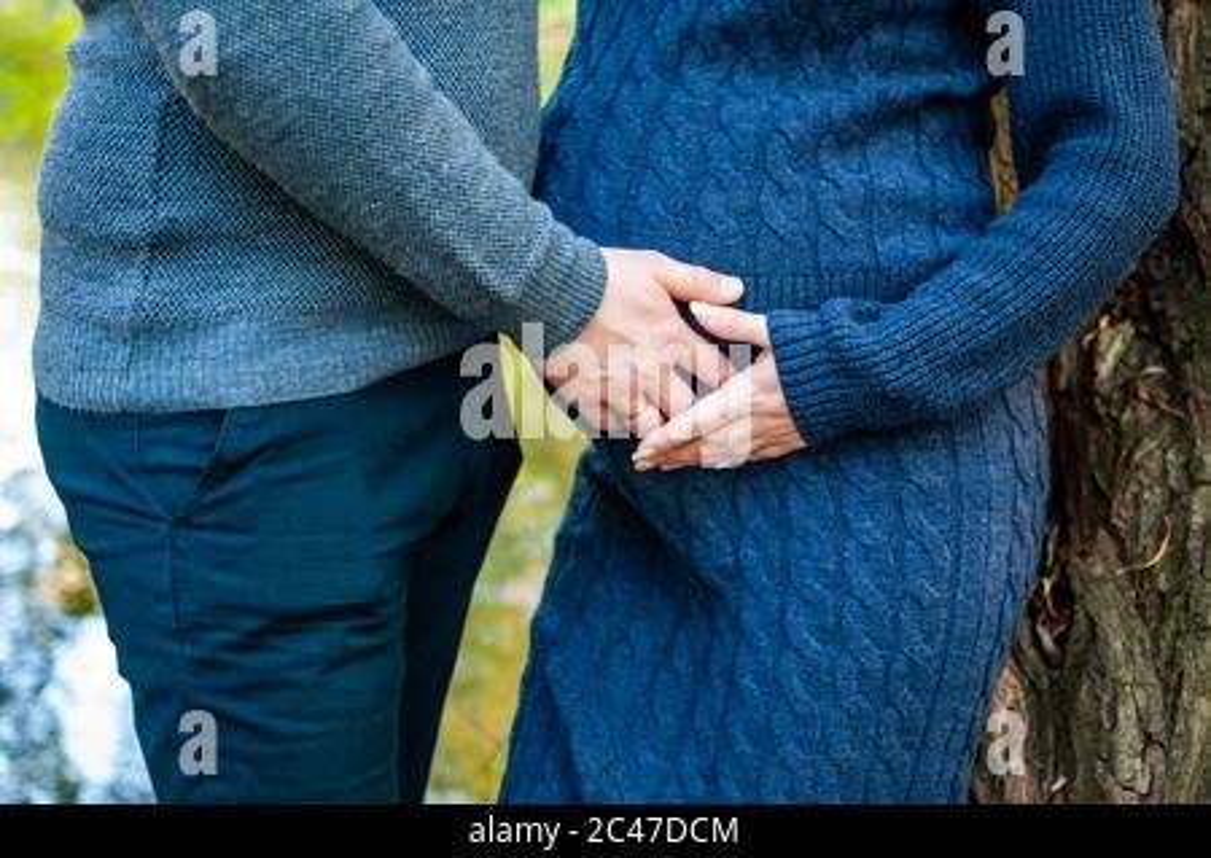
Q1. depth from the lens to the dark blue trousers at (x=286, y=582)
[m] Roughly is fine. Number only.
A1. 1.85

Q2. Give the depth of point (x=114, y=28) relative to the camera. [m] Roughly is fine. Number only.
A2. 1.82

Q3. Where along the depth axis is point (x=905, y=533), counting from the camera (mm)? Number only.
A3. 1878

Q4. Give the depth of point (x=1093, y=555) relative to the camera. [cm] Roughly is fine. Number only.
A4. 228

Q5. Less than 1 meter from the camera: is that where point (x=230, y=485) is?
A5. No.

